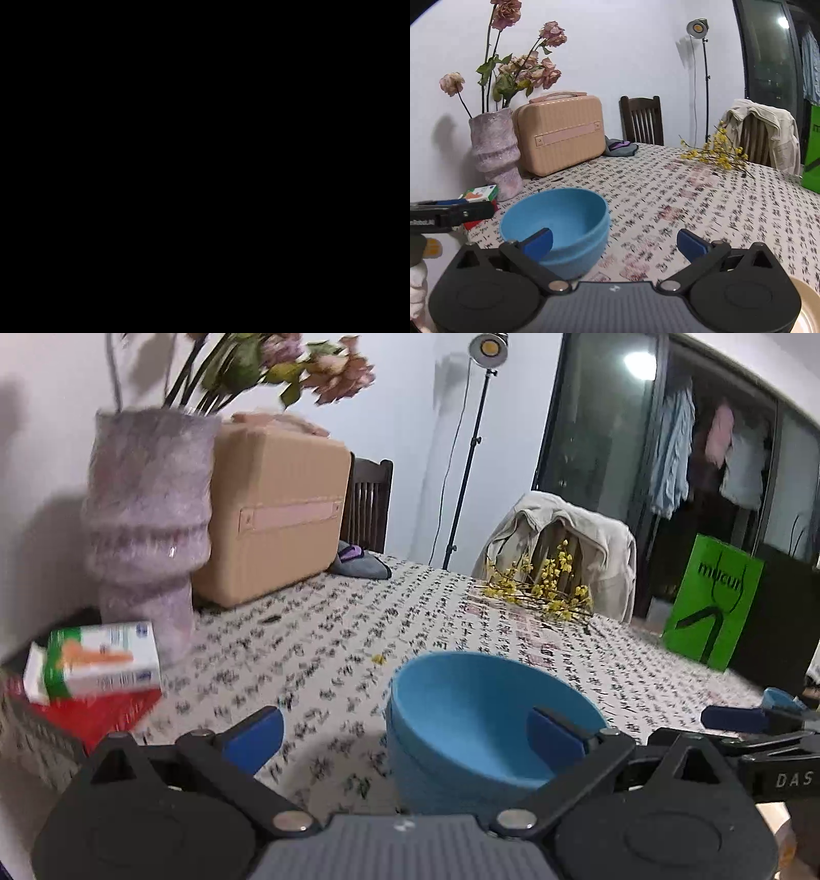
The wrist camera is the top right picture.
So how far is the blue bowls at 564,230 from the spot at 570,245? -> I'd say 12.6 centimetres.
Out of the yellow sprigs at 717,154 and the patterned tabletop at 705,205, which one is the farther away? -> The yellow sprigs, it's more distant.
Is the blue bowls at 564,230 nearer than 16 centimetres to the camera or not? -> No.
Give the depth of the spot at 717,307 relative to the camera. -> About 4.1 centimetres from the camera.
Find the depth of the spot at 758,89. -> Close to 138.2 centimetres.
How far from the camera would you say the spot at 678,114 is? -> Depth: 164.8 centimetres.
